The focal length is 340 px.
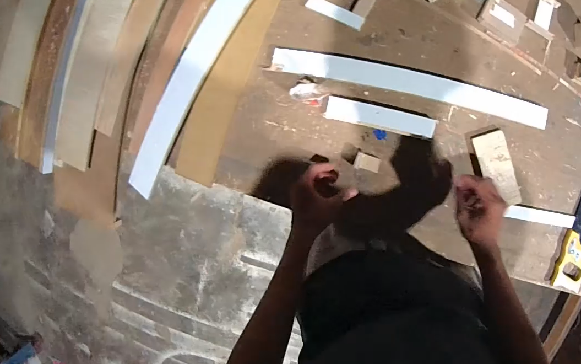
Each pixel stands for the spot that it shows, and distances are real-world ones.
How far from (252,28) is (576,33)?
26.83 inches

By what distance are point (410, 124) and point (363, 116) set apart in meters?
0.088

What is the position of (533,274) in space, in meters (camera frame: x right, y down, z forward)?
(0.517, 0.201, 0.580)

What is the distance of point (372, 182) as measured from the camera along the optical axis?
2.018ft

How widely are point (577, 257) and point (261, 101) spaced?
75.1cm

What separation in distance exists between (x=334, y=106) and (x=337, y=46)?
0.116 m

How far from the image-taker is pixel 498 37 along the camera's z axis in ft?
1.703

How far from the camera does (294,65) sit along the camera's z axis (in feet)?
1.983

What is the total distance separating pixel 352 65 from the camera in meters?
0.594

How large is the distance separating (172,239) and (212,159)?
975mm

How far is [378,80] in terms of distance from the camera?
591 millimetres

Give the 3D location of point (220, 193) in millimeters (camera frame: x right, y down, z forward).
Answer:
(-296, 46, 1419)

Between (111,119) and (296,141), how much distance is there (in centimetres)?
38.8

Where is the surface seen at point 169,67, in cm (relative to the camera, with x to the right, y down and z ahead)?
(-24.4, -21.8, 61.0)

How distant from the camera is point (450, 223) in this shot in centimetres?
60.4

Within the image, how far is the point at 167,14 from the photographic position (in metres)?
0.622

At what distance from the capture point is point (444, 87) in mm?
569

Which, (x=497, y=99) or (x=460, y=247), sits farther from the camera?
(x=460, y=247)

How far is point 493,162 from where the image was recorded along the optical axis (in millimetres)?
556
